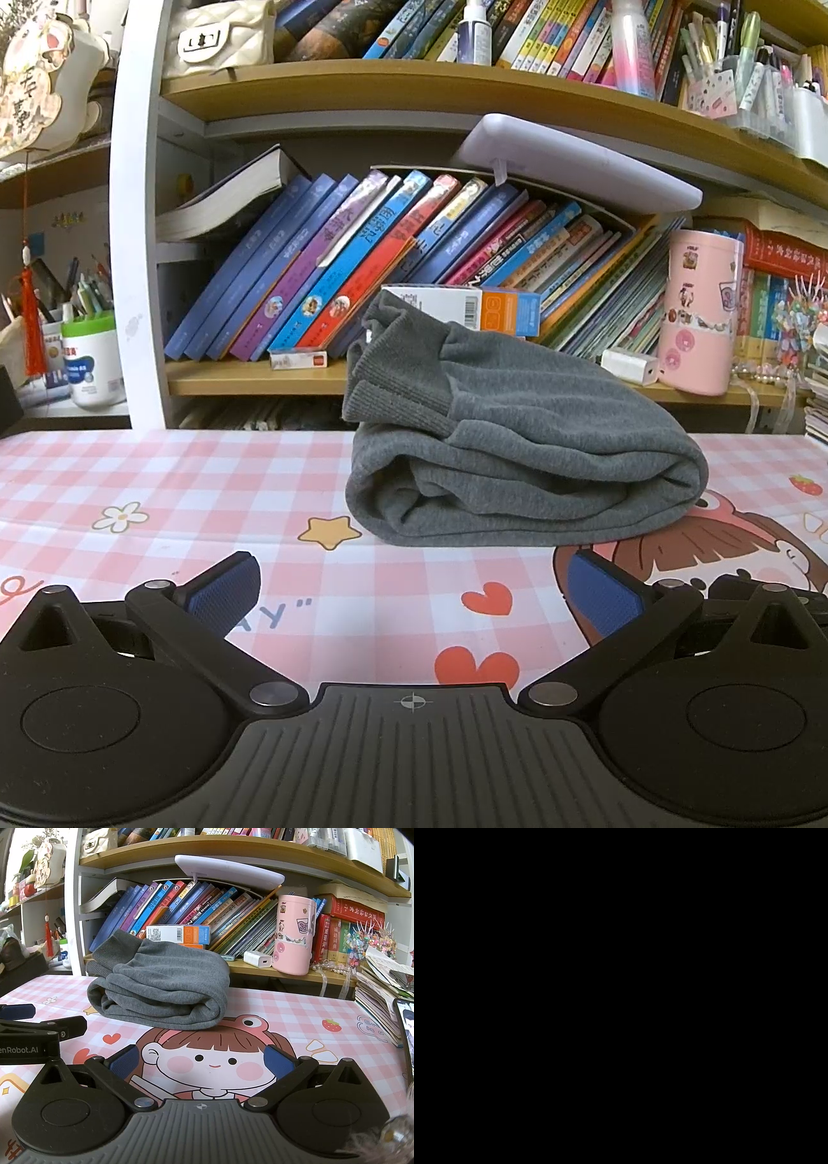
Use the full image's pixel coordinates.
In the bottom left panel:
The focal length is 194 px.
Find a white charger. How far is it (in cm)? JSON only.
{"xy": [259, 958], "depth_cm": 38.0}
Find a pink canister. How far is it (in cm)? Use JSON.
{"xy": [295, 934], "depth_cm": 32.7}
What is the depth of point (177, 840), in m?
0.301
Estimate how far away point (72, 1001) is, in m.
0.324
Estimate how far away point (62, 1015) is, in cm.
27.5
